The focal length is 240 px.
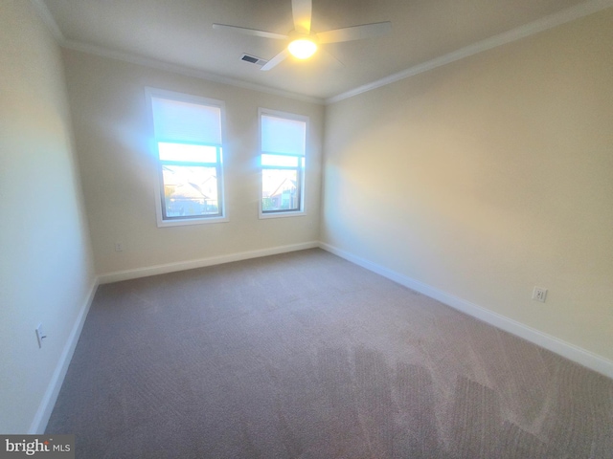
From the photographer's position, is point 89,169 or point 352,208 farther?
point 352,208

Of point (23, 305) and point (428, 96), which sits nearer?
point (23, 305)

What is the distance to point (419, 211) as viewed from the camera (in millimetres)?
2941

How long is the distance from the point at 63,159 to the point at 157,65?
1.55m

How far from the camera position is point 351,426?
137 cm

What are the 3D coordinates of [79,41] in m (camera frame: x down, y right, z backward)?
(-1.94, -2.34, -2.46)

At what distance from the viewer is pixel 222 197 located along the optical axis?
11.9 feet

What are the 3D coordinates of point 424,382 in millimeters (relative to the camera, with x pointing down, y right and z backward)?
(1078, 835, -1686)

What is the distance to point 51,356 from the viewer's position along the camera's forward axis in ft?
5.07

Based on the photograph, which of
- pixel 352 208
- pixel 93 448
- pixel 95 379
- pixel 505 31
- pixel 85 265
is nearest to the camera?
pixel 93 448

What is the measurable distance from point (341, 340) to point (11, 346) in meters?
2.00

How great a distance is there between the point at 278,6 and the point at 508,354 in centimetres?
334

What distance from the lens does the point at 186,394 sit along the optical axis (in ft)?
5.07

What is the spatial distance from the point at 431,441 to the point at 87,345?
2559 mm

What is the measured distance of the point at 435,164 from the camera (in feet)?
8.91

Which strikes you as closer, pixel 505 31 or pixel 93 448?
pixel 93 448

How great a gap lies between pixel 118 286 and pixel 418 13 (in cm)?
414

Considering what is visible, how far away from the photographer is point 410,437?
1319 millimetres

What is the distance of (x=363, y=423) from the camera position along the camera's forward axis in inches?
54.7

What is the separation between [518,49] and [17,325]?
155 inches

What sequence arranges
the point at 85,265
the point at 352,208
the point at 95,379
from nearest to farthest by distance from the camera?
the point at 95,379, the point at 85,265, the point at 352,208

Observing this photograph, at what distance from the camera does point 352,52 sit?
2.46 m

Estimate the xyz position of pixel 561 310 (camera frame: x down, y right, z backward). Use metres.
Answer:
(0.67, 2.12, -1.98)
